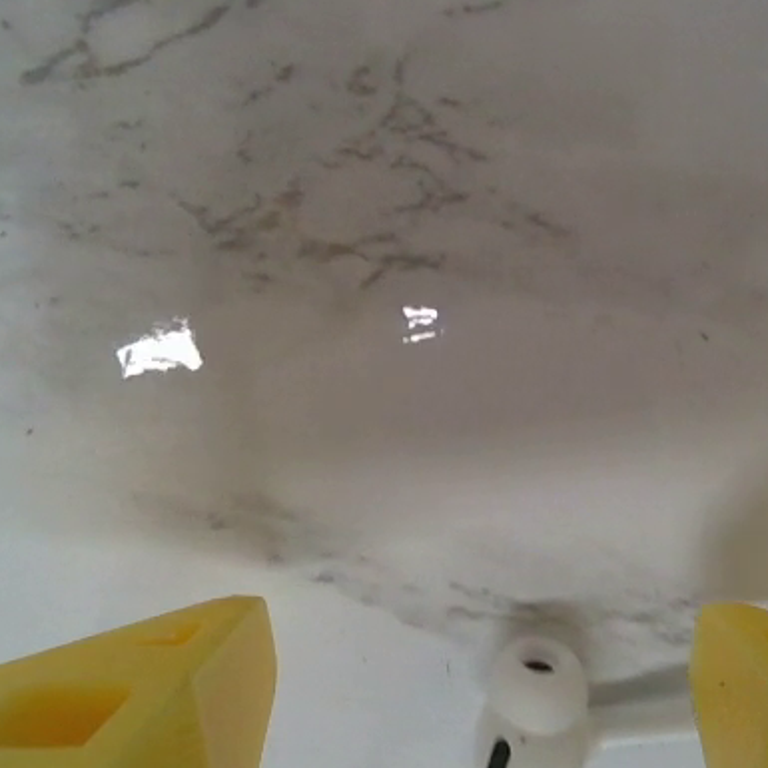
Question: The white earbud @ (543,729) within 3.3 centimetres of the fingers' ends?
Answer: yep

